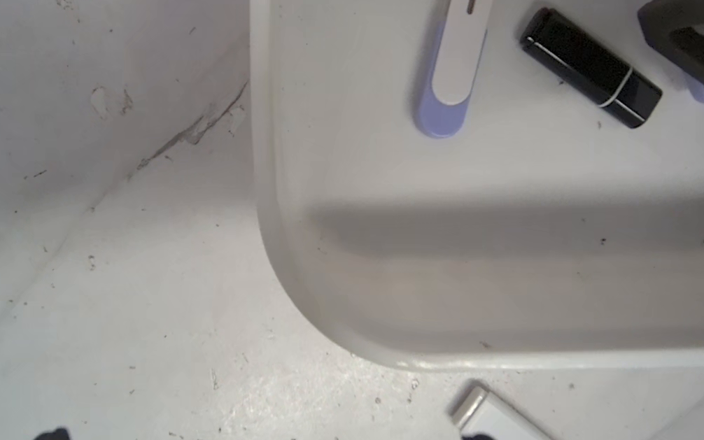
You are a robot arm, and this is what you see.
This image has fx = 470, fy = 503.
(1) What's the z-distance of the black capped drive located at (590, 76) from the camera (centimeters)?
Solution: 19.7 centimeters
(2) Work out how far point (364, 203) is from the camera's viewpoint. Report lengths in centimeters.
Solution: 19.7 centimeters
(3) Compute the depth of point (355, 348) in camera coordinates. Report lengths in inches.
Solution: 5.4 inches
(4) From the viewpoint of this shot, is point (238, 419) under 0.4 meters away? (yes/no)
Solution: yes
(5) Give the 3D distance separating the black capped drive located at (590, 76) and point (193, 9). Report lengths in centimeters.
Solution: 15.6 centimeters
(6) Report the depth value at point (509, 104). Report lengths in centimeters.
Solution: 20.3 centimeters
